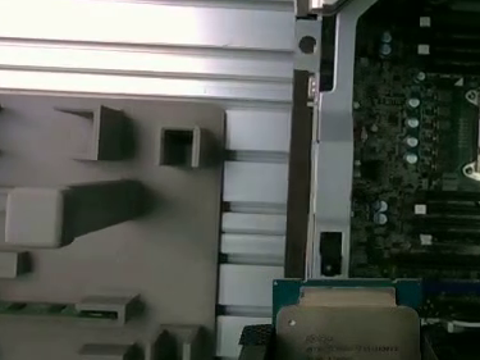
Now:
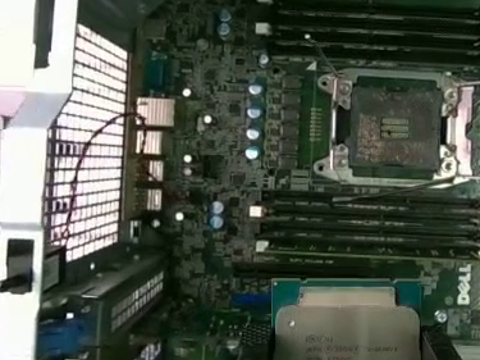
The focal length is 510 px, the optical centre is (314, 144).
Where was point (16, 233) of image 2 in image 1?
[327, 227]
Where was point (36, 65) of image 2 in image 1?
[321, 89]
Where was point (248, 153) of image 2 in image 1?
[408, 158]
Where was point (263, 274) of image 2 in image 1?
[416, 265]
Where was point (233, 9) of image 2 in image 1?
[392, 32]
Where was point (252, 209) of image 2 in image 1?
[417, 207]
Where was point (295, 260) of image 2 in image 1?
[445, 252]
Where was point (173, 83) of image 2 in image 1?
hidden
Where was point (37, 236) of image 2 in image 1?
[344, 229]
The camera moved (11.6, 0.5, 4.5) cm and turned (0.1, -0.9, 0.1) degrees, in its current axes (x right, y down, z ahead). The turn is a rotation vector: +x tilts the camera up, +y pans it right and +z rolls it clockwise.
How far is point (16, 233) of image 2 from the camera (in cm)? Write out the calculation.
Match in image 1: (327, 227)
Lens distortion: small
Without the rotation = (327, 227) rotated by (-0.1, 0.9, -0.1) degrees = (335, 228)
Shift in x = 335 - 16 = 319 px
Pixels from centre = 335 - 314 = 21 px
Depth = (focal length * move right - pixels from centre * move ahead) / shift = (510 * 11.6 - 21 * 4.5) / 319 = (5916 - 94.5) / 319 = 5821.5 / 319 = 18.2 cm
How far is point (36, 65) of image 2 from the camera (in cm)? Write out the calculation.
Match in image 1: (321, 89)
Lens distortion: small
Without the rotation = (321, 89) rotated by (-0.1, 0.9, -0.1) degrees = (329, 90)
Shift in x = 329 - 36 = 293 px
Pixels from centre = 329 - 314 = 15 px
Depth = (focal length * move right - pixels from centre * move ahead) / shift = (510 * 11.6 - 15 * 4.5) / 293 = (5916 - 67.5) / 293 = 5848.5 / 293 = 20.0 cm
